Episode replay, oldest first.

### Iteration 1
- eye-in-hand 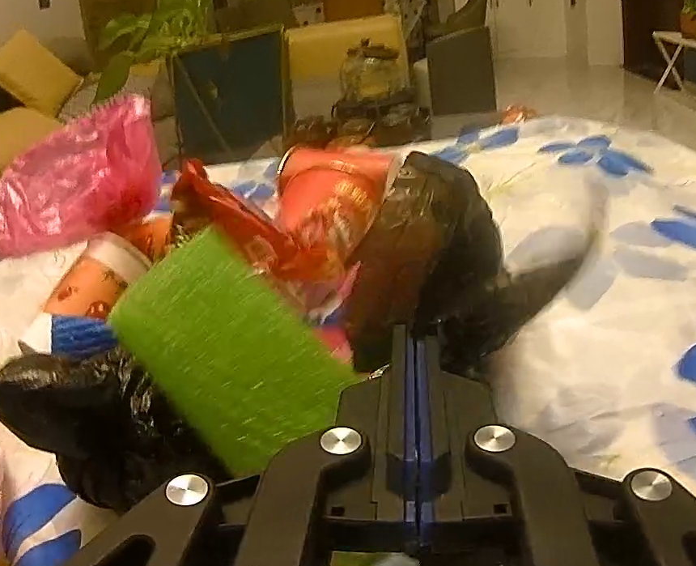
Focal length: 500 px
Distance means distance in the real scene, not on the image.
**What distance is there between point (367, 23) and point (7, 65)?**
5.2ft

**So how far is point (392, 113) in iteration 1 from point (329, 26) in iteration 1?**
Roughly 4.7ft in a straight line.


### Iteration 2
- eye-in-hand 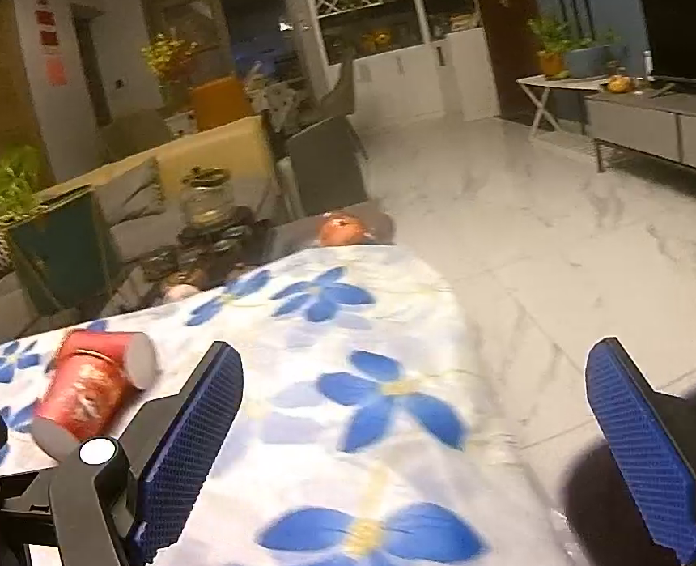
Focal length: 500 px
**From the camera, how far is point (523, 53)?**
It's 11.3ft away.

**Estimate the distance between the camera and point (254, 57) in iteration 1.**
Close to 2.1ft.


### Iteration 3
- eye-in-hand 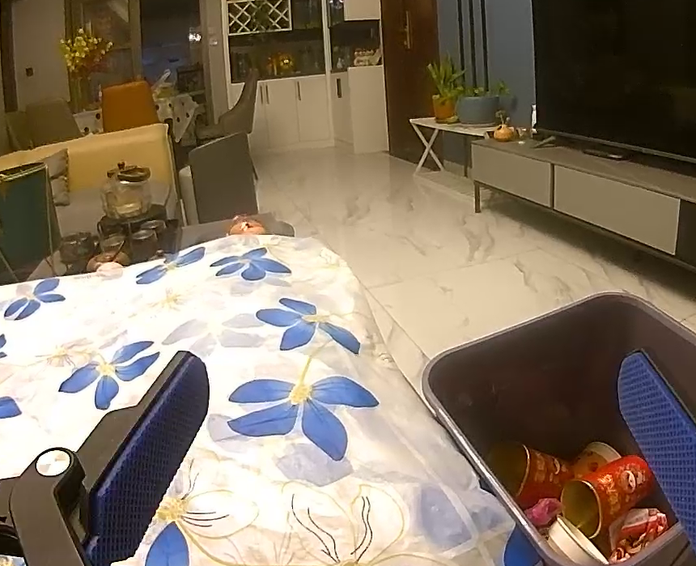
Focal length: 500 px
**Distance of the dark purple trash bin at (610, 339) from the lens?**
The depth is 1.4ft.

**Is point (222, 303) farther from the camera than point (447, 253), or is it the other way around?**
That's point (447, 253).

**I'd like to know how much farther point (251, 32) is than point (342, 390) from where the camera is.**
About 14.3ft.

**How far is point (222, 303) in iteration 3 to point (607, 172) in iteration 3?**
5.4ft or so.

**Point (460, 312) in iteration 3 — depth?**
It's 5.3ft away.

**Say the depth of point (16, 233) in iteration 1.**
Roughly 0.8ft.

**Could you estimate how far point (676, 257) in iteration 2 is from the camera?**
Somewhere near 4.3ft.

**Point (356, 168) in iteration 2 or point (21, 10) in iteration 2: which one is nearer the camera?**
Going with point (356, 168) in iteration 2.

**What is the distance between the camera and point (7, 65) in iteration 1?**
That's 5.0ft.

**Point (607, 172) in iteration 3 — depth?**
The depth is 5.4ft.

